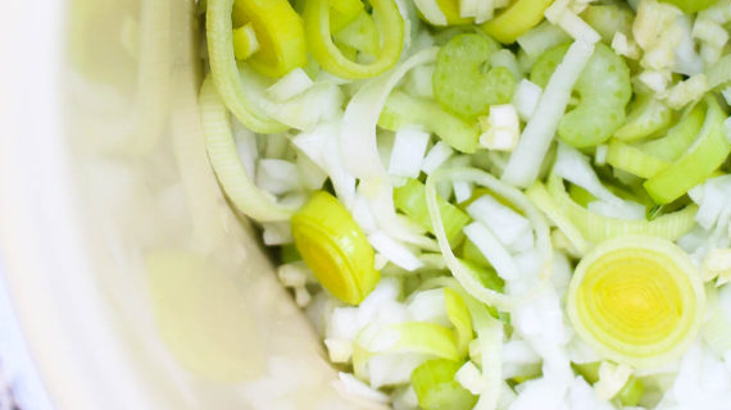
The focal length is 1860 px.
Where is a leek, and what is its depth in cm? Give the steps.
Location: (638, 301)
Edge pixels: (579, 263), (693, 337)
Size in the image = sqrt((693 - 579)^2 + (337 - 263)^2) = 136 px
Actual size: about 2.9 cm
Distance from the camera = focal length * actual size / size in the image = 1860 * 2.9 / 136 = 39.7 cm
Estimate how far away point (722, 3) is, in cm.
40.9
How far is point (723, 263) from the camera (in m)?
0.396
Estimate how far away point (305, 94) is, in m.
0.389
